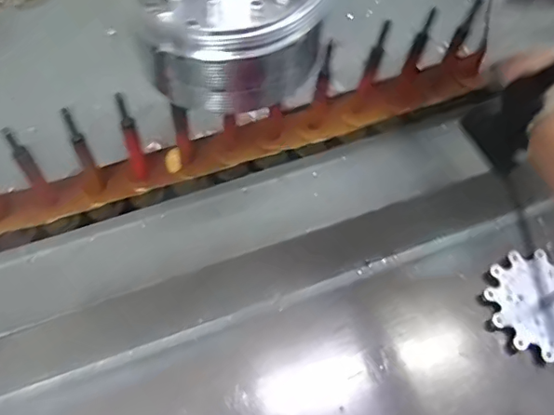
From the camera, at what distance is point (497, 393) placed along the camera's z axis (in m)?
0.696

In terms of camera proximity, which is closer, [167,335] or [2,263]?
[2,263]

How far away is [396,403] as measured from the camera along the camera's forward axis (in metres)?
0.675

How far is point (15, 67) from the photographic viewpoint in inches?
25.82

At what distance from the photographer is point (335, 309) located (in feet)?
2.339

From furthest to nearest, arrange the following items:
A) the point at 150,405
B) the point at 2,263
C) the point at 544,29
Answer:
the point at 150,405 → the point at 2,263 → the point at 544,29

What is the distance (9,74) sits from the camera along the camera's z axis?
0.653 meters

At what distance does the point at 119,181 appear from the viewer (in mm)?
547

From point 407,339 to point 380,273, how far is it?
96mm

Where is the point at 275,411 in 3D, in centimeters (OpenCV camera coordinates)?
(-0.4, 25.9, 65.3)

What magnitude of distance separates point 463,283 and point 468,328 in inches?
2.52

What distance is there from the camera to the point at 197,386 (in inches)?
25.87

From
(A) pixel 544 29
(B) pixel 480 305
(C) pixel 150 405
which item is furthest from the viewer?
(B) pixel 480 305

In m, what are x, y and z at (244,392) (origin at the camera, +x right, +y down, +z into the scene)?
(-0.043, 0.237, 0.657)

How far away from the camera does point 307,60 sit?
457mm

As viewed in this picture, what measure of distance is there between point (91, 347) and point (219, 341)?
0.566 feet

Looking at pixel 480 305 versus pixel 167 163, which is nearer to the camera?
pixel 167 163

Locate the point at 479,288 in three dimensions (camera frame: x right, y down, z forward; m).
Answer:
(0.280, 0.114, 0.746)

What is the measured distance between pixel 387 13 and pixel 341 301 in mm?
418

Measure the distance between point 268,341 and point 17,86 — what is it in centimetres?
46.8

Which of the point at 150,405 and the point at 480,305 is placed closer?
the point at 150,405

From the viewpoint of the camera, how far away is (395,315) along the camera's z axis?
2.386 feet

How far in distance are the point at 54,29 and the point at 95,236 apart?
306mm
